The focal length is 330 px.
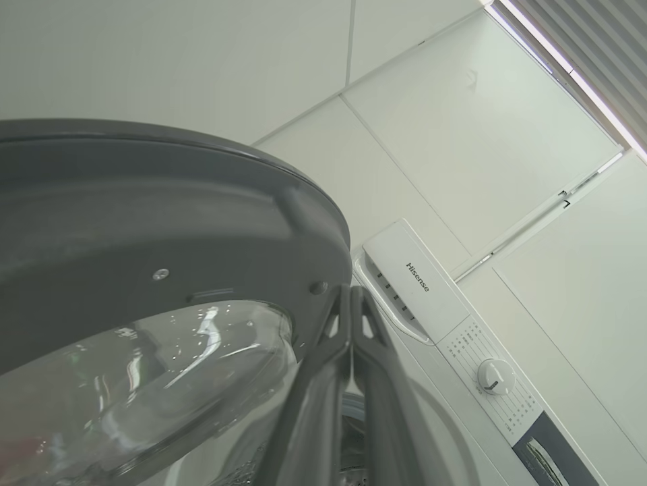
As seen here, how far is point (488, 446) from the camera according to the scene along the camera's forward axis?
40.1 cm

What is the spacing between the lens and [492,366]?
412 millimetres

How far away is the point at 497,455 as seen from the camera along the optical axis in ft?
1.31

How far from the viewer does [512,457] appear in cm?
39.9

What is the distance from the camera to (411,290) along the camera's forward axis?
44.2 centimetres

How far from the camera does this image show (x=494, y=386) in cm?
41.1

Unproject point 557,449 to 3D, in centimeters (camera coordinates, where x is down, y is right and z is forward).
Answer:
(28.2, 32.0, 40.5)

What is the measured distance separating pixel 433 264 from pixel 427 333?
3.70 inches

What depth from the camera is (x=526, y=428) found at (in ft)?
1.34

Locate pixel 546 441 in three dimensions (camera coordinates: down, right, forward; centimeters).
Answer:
(27.1, 30.4, 40.6)

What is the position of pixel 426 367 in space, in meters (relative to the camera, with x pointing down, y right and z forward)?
(0.166, 0.137, 0.420)

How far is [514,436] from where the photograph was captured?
405 mm

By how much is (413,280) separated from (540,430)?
268mm

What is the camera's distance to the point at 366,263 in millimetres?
451

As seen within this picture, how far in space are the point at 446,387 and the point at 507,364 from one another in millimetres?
88
